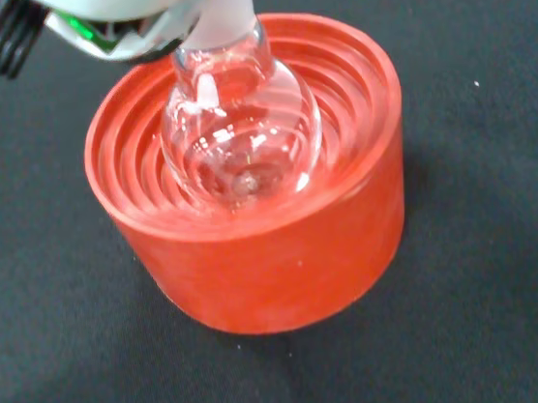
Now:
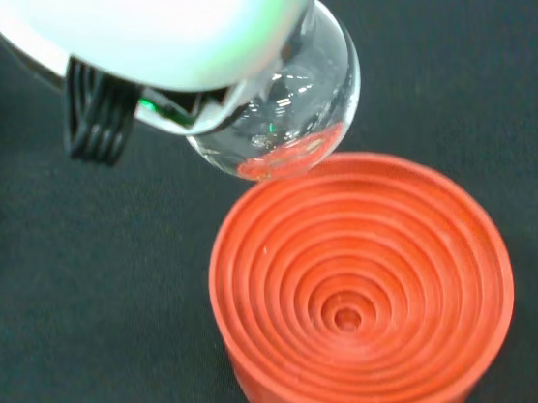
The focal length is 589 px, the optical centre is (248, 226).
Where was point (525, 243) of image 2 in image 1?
[437, 98]
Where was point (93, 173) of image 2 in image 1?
[2, 140]
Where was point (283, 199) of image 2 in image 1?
[164, 79]
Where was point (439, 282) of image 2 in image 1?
[334, 120]
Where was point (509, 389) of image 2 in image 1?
[439, 227]
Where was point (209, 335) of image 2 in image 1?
[127, 251]
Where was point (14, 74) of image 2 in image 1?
out of view
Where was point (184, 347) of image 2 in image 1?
[102, 267]
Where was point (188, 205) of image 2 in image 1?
hidden
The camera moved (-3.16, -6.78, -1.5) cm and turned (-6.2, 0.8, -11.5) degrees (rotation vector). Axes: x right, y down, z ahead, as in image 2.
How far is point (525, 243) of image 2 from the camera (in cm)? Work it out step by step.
In image 1: (437, 98)
Lens distortion: small
Corrected for the turn = (437, 98) rotated by (6.2, -0.8, 11.5) degrees = (461, 72)
Shift in y = 72 - 243 = -171 px
Pixels from centre = 72 - 226 = -154 px
Depth = (focal length × move down - pixels from centre × move ahead) / shift = (589 × (-6.78) - (-154) × (-1.5)) / (-171) = (-3993.42 - 231) / (-171) = -4224.42 / (-171) = 24.7 cm
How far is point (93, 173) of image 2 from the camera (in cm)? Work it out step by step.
In image 1: (2, 140)
Lens distortion: small
Corrected for the turn = (2, 140) rotated by (6.2, -0.8, 11.5) degrees = (15, 23)
Shift in y = 23 - 173 = -150 px
Pixels from centre = 23 - 226 = -203 px
Depth = (focal length × move down - pixels from centre × move ahead) / shift = (589 × (-6.78) - (-203) × (-1.5)) / (-150) = (-3993.42 - 304.5) / (-150) = -4297.92 / (-150) = 28.7 cm
